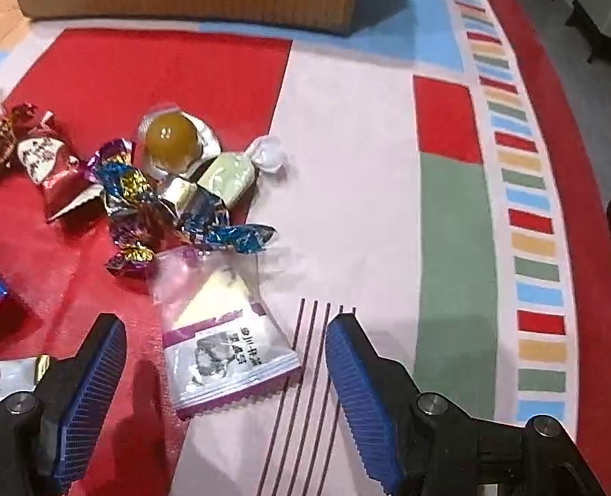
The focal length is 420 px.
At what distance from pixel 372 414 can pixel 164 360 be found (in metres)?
0.08

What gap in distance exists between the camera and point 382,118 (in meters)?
0.20

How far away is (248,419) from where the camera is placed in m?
0.13

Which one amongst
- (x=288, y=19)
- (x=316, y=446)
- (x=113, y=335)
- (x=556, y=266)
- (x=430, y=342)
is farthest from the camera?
(x=288, y=19)

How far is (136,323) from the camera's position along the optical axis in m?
0.14

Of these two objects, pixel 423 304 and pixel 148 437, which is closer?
pixel 148 437

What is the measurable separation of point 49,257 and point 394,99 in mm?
180

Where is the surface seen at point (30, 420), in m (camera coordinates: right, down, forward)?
(-0.053, 0.036, 0.066)

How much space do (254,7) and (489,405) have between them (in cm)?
23.1

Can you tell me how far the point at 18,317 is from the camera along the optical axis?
0.433 ft

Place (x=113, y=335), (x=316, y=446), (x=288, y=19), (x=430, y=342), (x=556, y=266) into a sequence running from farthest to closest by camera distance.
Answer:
(x=288, y=19) → (x=556, y=266) → (x=430, y=342) → (x=316, y=446) → (x=113, y=335)

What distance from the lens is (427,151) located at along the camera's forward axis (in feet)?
0.63

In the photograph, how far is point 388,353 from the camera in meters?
0.14

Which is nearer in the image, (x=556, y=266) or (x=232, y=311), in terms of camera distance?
(x=232, y=311)

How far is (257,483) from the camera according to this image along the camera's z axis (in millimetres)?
119

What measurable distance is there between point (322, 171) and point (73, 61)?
0.537ft

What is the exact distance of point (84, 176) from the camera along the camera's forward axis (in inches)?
5.82

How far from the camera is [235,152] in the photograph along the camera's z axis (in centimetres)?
16.4

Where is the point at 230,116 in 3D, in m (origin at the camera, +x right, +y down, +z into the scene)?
(-0.034, -0.062, 0.189)

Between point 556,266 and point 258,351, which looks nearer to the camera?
point 258,351

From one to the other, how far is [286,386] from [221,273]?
0.04 metres

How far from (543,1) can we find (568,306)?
261.2 cm

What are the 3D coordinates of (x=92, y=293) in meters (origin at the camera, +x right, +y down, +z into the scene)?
(-0.078, 0.019, 0.142)
